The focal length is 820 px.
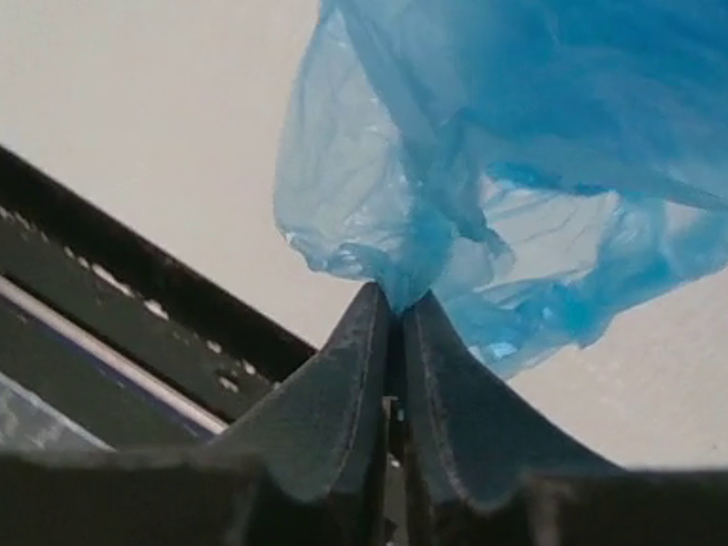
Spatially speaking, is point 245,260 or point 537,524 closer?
point 537,524

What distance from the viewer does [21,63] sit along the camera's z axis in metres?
0.312

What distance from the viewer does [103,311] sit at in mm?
380

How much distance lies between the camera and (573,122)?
0.604ft

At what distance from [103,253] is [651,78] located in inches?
10.06

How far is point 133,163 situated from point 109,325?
9.7cm

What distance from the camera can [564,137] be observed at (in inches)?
7.24

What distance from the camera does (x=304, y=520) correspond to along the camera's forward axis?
44 millimetres

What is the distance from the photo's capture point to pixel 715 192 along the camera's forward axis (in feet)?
0.671

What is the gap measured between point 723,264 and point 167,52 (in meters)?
0.192

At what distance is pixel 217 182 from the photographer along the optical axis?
30.4cm

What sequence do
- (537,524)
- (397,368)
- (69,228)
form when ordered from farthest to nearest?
(69,228), (397,368), (537,524)

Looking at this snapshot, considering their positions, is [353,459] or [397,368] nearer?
[353,459]

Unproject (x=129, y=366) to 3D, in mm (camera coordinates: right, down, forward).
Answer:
(-110, 44, 397)

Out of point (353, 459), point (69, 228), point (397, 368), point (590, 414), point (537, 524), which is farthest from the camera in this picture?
point (69, 228)

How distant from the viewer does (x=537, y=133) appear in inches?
7.17

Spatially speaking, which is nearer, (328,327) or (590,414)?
(590,414)

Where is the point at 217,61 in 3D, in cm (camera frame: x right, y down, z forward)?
(-4.9, -7.1, 27.2)

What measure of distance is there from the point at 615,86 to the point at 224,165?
15.7 cm

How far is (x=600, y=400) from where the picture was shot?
0.939 ft

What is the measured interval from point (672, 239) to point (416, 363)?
14.0 cm

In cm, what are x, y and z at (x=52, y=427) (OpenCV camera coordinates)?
(-16.9, 8.3, 46.0)

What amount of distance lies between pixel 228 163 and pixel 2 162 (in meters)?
0.123
